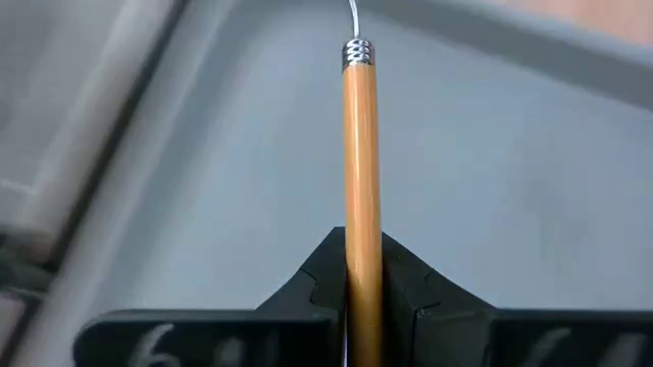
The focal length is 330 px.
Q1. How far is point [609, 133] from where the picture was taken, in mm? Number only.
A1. 183

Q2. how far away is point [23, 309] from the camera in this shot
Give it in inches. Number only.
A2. 7.1

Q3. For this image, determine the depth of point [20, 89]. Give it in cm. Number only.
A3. 22.4

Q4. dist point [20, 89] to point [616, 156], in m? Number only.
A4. 0.376

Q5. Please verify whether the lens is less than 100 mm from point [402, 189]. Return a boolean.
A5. false

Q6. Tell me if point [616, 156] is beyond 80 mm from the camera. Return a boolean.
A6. true

